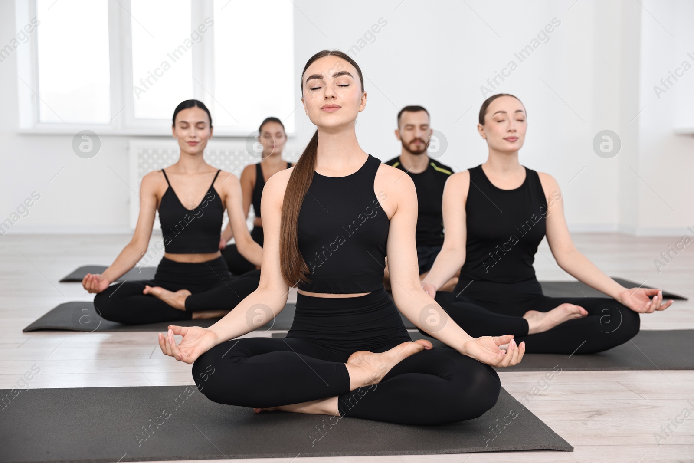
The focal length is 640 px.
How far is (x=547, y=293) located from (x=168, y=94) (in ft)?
13.4

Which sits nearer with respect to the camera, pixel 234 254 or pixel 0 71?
pixel 234 254

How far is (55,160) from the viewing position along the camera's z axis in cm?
577

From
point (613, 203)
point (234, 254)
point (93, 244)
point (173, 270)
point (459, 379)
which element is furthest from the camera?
point (613, 203)

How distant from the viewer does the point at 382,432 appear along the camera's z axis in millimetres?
1468

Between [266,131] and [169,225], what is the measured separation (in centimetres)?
127

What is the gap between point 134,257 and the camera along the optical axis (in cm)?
258

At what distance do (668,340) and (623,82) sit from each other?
4299 mm

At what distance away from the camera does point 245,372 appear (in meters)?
1.44

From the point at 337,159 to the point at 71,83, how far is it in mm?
5000

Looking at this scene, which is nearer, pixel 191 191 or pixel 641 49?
pixel 191 191

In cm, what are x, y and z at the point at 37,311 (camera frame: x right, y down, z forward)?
(-138, 36, 282)

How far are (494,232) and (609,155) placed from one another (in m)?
4.40

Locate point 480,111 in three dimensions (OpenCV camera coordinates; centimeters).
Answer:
(51, -46, 244)

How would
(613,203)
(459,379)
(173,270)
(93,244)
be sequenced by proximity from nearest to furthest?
(459,379) < (173,270) < (93,244) < (613,203)

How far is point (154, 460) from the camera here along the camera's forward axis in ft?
4.36

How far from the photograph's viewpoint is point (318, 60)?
1586 millimetres

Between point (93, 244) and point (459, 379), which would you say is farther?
point (93, 244)

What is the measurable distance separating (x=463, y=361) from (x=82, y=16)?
5.51 meters

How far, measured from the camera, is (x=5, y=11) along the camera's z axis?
558 cm

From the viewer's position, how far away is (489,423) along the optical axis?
1526 mm

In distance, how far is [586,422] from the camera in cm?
158

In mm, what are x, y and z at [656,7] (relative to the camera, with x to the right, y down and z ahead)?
(2713, -1964, 5578)
